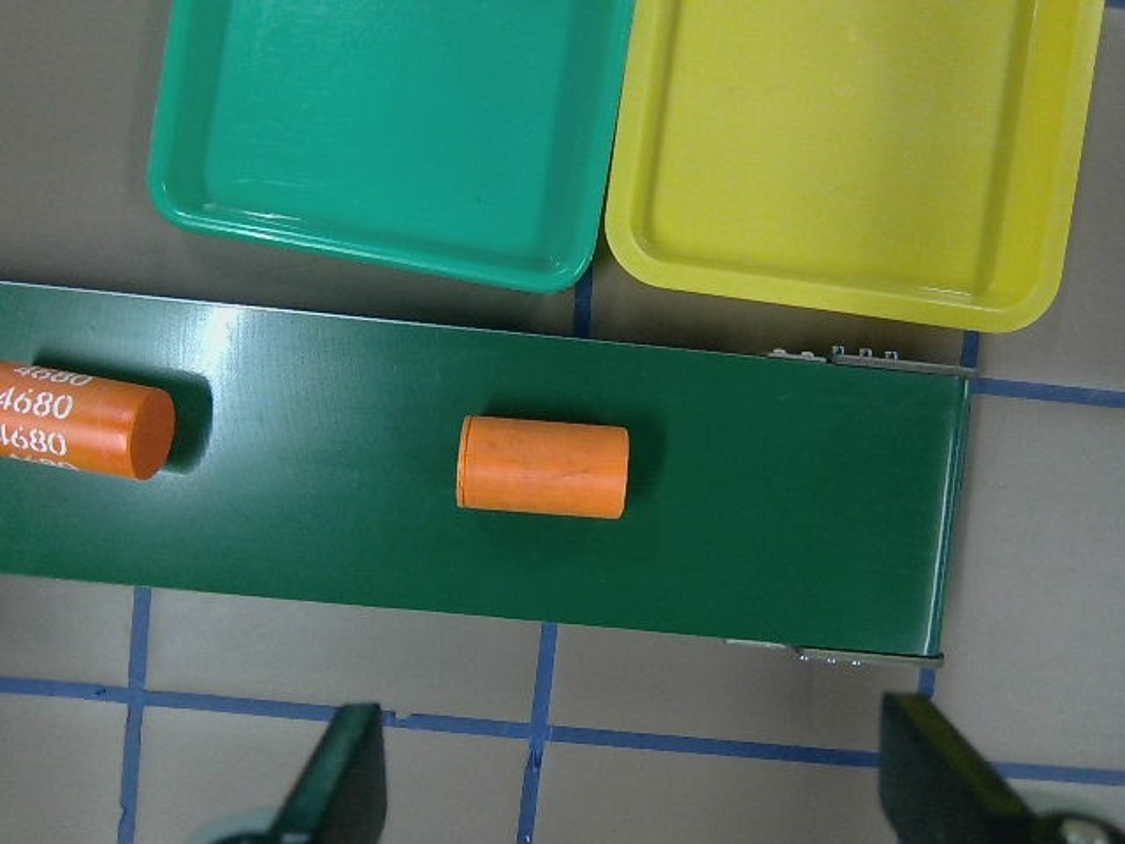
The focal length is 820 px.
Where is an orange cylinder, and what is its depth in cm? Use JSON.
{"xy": [67, 421], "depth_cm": 39.1}
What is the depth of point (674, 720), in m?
0.509
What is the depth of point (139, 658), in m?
0.499
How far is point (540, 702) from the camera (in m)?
0.506
